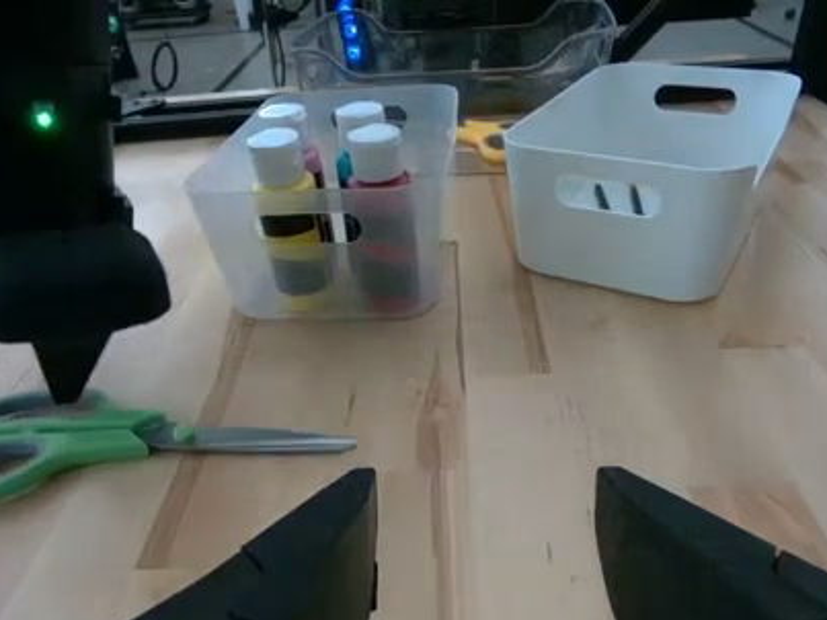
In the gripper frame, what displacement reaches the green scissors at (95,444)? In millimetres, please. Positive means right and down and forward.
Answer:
-164, 78, 178
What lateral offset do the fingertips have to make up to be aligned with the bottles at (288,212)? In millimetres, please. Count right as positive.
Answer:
-85
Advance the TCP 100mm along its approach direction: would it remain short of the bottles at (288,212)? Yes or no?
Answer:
Yes
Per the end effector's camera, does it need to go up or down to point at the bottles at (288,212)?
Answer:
up
